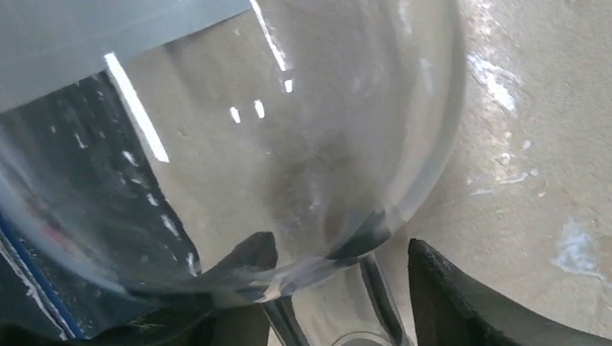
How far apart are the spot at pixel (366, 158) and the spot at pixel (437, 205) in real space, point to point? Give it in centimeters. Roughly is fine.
around 3 centimeters
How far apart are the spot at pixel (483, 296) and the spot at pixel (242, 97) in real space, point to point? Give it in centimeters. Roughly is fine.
around 9 centimeters
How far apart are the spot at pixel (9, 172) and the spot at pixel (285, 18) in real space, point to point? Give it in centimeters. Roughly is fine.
around 12 centimeters
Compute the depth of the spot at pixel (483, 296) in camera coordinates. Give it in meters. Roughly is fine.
around 0.09 meters
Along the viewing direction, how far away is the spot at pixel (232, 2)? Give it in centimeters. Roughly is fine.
around 13 centimeters
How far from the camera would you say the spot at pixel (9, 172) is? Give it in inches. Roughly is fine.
around 7 inches
